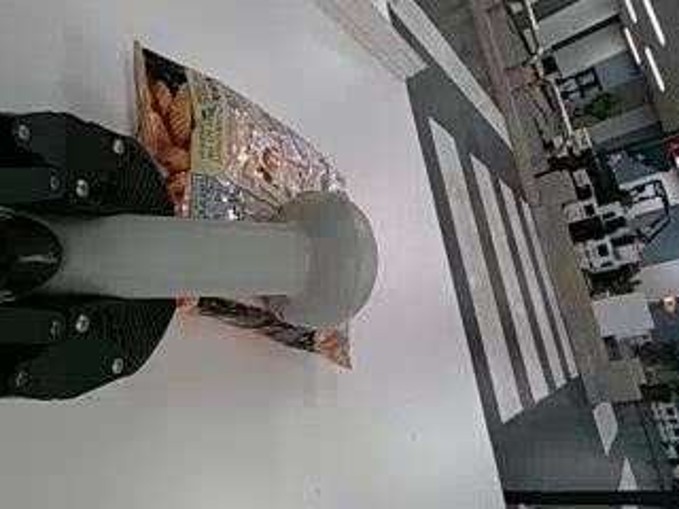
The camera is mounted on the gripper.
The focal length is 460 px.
closest to cam between point (90,88) and point (667,249)? Tell me briefly.
Of point (90,88) and point (667,249), the shallower in depth is point (90,88).

closest to cam between point (480,168) and point (576,107)? Tell me briefly.
Of point (480,168) and point (576,107), the shallower in depth is point (480,168).

closest to cam between point (217,410) and point (669,34)? Tell me briefly.
Of point (217,410) and point (669,34), the shallower in depth is point (217,410).

Report the point-to-point distance between point (480,168) and point (491,348). Tell me briefly.
The estimated distance from point (491,348) to point (480,168) is 1.98 meters.

Give me the range from the camera to point (491,348). Tell me briefly.
Seen from the camera, point (491,348) lies at a depth of 3.21 meters.

How far from point (576,107) is point (667,249)? Tell me briefly.
As the crow flies, point (667,249) to point (576,107) is 4.74 meters.

